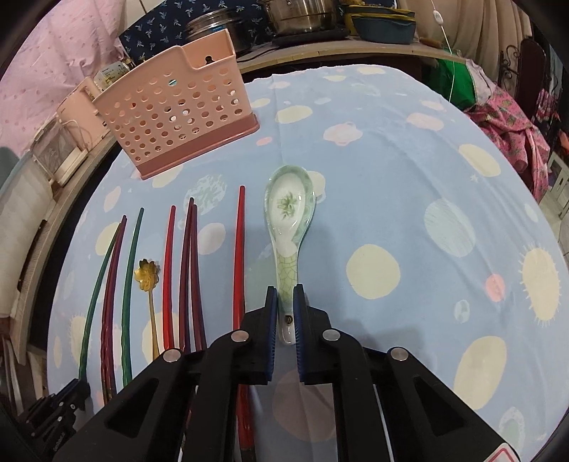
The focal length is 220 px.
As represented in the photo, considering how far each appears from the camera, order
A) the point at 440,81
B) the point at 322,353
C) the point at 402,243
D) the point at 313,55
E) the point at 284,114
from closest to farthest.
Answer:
the point at 322,353 → the point at 402,243 → the point at 284,114 → the point at 313,55 → the point at 440,81

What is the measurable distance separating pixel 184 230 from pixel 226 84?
0.172 meters

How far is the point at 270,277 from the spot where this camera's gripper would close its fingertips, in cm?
2.2

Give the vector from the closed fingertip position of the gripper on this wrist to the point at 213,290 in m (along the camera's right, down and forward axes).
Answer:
(-0.052, 0.000, 0.018)

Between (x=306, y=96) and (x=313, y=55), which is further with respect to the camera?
(x=313, y=55)

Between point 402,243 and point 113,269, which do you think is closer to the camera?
point 402,243

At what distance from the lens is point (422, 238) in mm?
129

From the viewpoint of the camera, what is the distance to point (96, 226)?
244 mm

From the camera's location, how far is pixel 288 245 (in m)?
0.148

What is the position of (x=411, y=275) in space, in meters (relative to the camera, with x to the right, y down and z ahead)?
(0.078, 0.023, 0.120)

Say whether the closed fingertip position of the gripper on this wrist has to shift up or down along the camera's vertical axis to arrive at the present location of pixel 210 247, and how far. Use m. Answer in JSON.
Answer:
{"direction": "up", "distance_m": 0.030}

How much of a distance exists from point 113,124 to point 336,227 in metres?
0.293

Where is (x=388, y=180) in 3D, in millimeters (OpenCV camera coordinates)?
(84, -48, 161)

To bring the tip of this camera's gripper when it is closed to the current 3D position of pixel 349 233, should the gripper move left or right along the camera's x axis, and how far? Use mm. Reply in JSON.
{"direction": "right", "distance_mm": 42}

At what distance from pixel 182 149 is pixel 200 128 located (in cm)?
3.8

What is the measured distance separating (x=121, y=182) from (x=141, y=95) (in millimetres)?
173

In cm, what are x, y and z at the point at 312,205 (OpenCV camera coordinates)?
(1.9, -2.4, 15.9)

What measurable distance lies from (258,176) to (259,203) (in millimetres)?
34

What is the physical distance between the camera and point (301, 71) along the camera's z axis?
382 mm

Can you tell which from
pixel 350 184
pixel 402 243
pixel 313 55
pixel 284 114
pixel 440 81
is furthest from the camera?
pixel 440 81

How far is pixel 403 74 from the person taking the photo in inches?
12.21

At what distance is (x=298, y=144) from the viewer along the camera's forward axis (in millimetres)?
212

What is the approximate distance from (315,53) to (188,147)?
47.2 centimetres

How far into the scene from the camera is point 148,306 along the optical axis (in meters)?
0.153

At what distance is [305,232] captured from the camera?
15.3cm

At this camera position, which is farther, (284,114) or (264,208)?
(284,114)

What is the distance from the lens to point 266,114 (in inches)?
10.82
